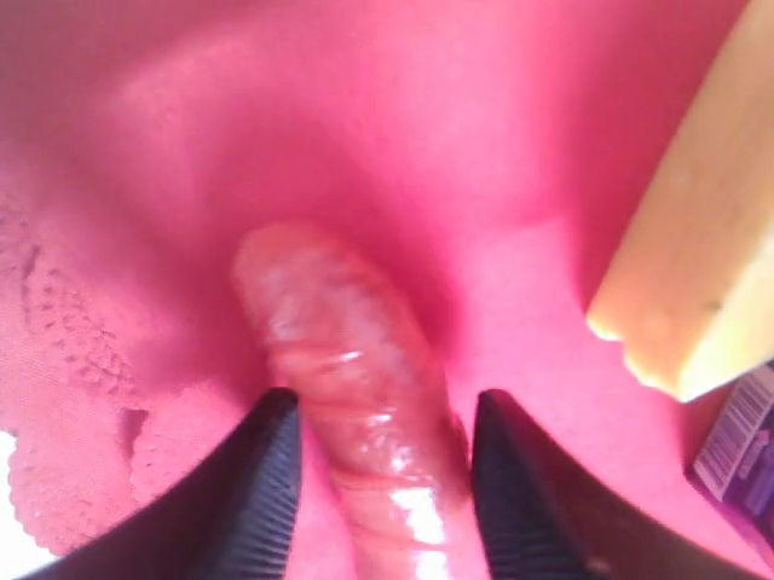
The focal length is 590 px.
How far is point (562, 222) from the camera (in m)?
0.123
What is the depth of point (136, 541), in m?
0.067
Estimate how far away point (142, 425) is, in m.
0.125
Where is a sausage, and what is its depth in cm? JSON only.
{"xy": [352, 364], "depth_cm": 11.0}
